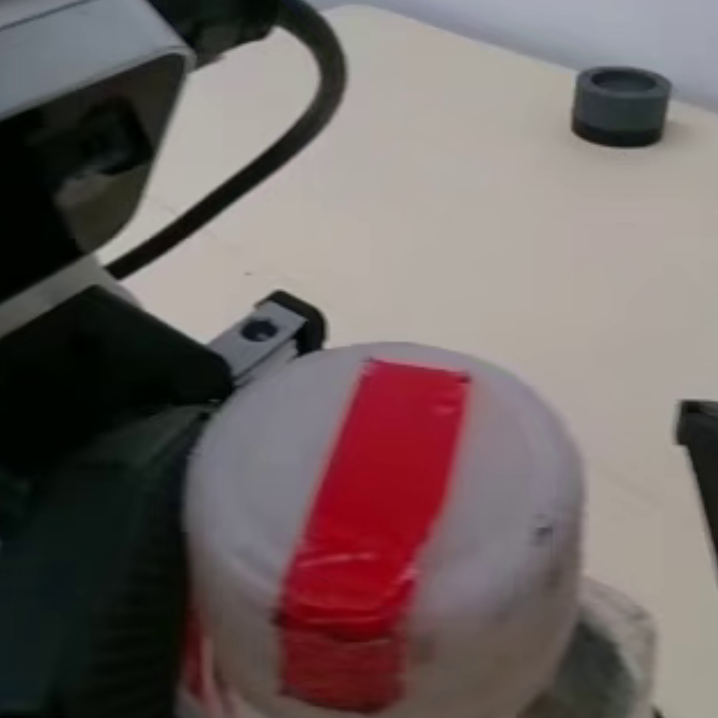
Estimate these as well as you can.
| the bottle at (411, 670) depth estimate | 0.081 m |
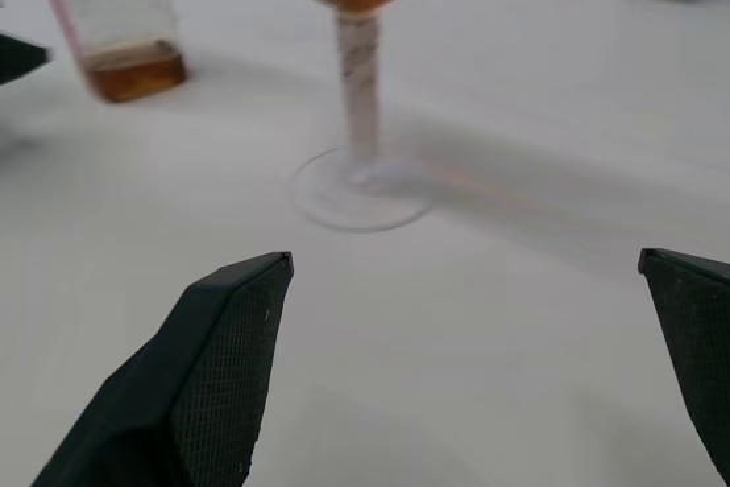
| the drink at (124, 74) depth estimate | 0.323 m |
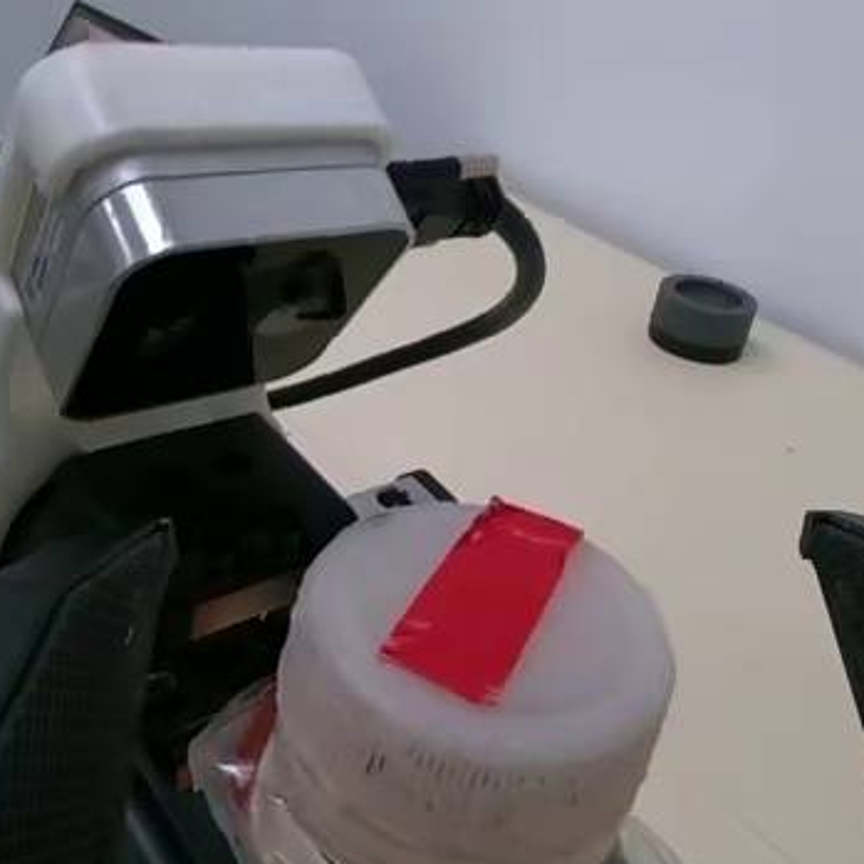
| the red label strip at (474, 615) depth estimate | 0.095 m |
